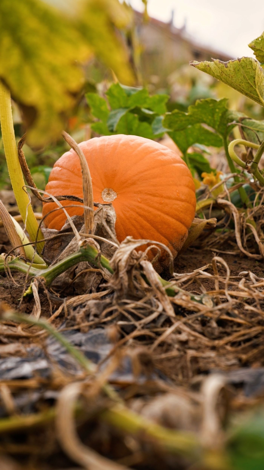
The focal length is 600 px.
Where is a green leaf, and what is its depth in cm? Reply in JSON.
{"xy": [200, 115], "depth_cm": 124.5}
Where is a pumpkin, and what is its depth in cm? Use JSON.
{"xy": [130, 188], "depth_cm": 111.0}
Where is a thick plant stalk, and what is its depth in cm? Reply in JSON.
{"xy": [85, 185], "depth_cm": 92.8}
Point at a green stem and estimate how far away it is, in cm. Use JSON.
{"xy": [74, 261], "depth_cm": 89.2}
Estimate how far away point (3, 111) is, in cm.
102.0
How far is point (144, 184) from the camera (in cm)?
110.9
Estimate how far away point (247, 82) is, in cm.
106.8
